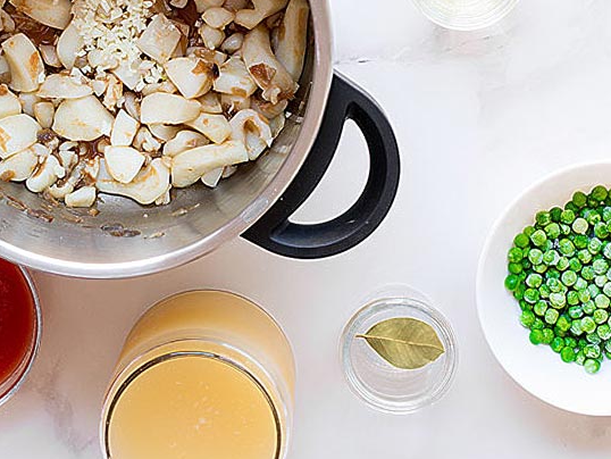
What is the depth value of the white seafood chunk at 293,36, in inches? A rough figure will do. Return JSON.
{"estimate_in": 33}
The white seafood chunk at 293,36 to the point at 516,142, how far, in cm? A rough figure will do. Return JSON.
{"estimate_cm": 15}
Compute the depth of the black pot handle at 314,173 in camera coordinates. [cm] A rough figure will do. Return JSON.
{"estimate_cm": 80}
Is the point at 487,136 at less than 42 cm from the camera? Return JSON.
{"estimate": false}
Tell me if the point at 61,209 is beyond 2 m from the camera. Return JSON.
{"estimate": false}
